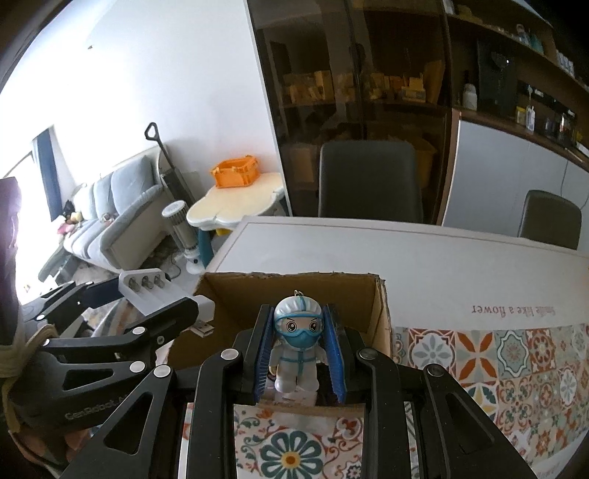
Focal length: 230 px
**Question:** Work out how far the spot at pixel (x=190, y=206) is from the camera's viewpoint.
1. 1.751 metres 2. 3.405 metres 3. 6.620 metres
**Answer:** 1

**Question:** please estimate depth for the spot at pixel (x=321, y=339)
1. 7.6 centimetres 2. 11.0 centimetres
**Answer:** 2

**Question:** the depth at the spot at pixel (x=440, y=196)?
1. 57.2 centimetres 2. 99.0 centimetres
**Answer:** 2

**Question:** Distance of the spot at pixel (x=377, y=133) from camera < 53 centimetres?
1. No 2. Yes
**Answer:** 1

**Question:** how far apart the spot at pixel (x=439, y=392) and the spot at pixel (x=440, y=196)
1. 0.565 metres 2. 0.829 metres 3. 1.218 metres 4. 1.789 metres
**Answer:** 3

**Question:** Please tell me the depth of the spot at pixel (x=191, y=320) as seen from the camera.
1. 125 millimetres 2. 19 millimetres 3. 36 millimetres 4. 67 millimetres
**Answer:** 1

